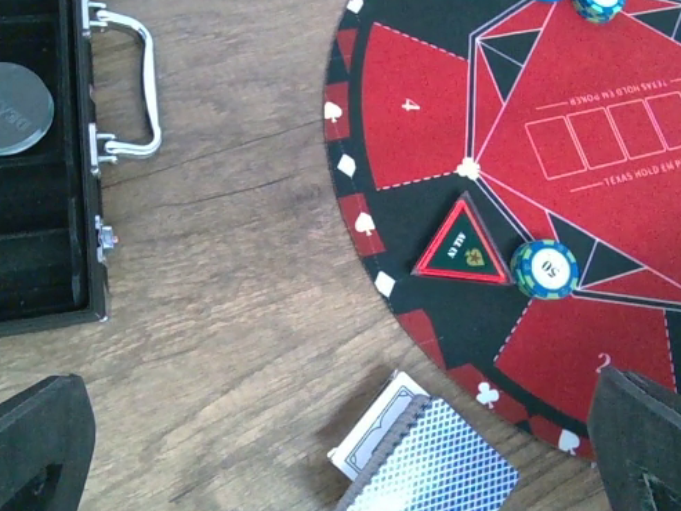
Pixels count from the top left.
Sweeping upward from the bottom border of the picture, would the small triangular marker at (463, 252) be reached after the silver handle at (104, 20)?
No
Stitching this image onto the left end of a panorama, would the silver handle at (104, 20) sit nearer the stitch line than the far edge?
No
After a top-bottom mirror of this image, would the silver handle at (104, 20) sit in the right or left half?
Left
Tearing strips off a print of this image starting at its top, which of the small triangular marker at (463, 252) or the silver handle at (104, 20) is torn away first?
The silver handle
